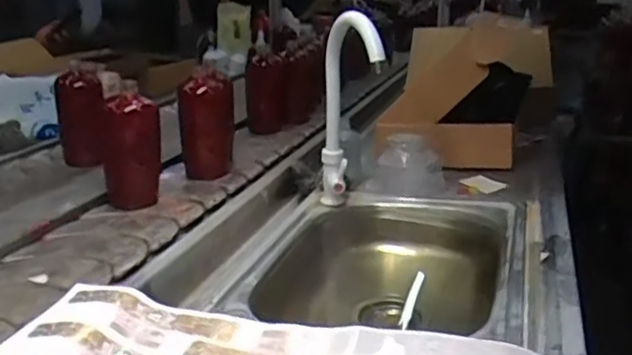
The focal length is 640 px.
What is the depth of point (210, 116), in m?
1.11
